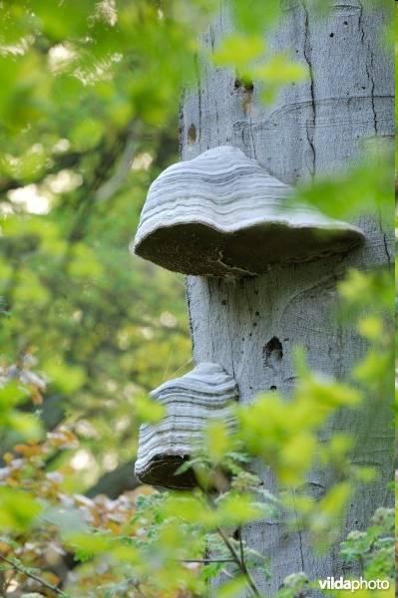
Looking through the camera, the banded fungus cap at (232, 219) is about 6 ft away.
Seen from the camera, pixel (237, 246) lies further off than pixel (156, 61) by about 2 ft.
Looking through the camera, pixel (165, 240) is about 6 ft away.
The 3D distance between pixel (156, 61) and pixel (237, 246) comes to 2 ft.
From the viewpoint of this photo, pixel (260, 243) is 6 ft away.
